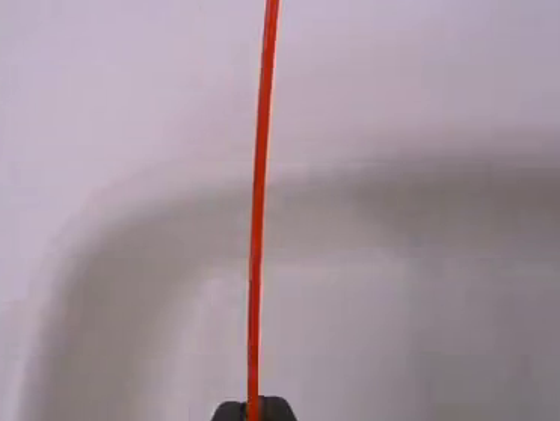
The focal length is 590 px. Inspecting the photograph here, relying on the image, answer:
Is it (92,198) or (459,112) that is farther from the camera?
(92,198)

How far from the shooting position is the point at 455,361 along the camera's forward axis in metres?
0.148

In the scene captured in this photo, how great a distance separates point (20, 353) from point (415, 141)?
0.376ft

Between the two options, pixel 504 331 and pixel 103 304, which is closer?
pixel 504 331

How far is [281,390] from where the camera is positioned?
6.46 inches

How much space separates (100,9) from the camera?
0.229m

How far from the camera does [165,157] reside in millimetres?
201

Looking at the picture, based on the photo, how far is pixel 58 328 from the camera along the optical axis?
158 millimetres

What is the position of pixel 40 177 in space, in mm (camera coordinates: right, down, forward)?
(-92, -13, 222)

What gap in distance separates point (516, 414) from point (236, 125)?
11.5cm

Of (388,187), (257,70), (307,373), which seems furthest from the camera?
(257,70)

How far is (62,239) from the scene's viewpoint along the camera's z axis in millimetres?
157

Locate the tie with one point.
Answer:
[261, 150]

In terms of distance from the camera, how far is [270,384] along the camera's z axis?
6.52 inches

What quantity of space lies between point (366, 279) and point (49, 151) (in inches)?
5.29

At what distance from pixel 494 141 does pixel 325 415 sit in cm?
8.3

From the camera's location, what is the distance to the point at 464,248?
0.150 metres

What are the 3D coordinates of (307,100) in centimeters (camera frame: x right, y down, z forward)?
(0.8, -3.4, 18.5)
